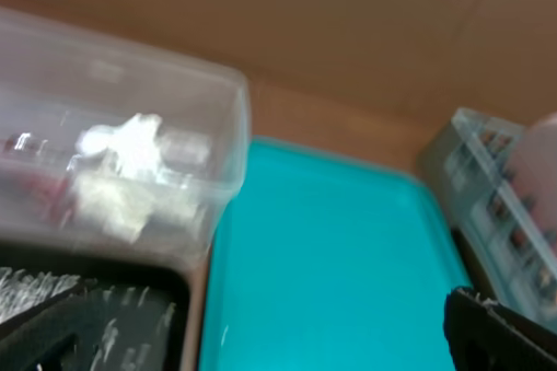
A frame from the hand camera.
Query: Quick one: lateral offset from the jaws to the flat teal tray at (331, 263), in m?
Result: right 0.061 m
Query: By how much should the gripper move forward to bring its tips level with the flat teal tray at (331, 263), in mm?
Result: around 243 mm
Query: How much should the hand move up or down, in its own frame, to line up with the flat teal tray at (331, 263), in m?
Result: down 0.191 m
